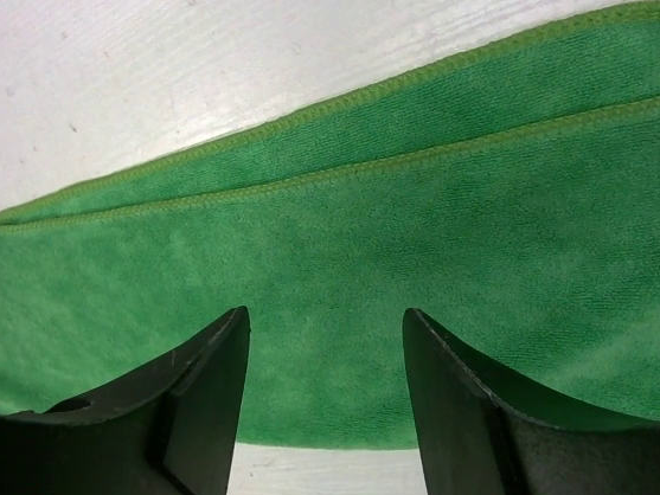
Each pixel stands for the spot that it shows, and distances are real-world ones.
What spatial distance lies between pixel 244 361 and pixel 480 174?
10.6 centimetres

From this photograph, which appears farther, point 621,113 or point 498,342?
point 498,342

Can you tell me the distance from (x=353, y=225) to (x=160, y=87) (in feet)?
0.338

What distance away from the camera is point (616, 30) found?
14.4 cm

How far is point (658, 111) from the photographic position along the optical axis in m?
0.146

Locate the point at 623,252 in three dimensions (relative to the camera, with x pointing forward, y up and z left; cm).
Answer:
(16.3, -0.2, -10.4)

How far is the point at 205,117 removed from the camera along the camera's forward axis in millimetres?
201

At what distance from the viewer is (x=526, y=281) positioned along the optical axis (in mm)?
178

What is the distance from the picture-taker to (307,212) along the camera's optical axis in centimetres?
19.8

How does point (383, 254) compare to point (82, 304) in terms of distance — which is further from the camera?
point (82, 304)

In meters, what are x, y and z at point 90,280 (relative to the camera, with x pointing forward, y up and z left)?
(0.253, -0.018, 0.131)

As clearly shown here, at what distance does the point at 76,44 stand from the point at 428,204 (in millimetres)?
171

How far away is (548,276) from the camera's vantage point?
175 mm

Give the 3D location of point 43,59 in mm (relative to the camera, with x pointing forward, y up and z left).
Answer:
(218, 87, 134)

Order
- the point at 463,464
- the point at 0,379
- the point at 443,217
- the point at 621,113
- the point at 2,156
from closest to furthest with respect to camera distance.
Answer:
the point at 463,464 → the point at 621,113 → the point at 443,217 → the point at 2,156 → the point at 0,379

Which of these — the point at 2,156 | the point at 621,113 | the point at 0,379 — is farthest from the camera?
the point at 0,379

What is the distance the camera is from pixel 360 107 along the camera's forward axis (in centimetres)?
17.8

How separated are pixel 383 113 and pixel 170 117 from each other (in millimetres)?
95

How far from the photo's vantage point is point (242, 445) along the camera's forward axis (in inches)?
10.23

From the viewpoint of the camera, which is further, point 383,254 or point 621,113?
point 383,254

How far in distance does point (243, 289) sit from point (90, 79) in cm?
11.8

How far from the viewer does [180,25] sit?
0.190m

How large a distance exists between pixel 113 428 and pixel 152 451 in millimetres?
14
